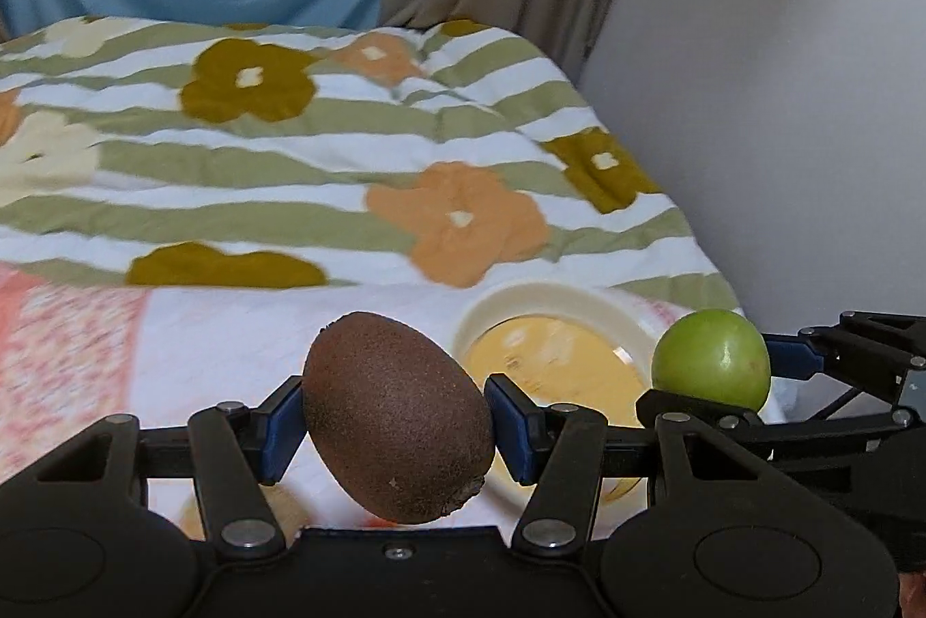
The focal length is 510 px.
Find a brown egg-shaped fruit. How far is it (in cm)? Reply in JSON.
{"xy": [398, 421], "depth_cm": 12.4}
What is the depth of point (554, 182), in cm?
83.0
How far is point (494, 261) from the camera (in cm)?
71.7
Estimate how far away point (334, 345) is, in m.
0.143
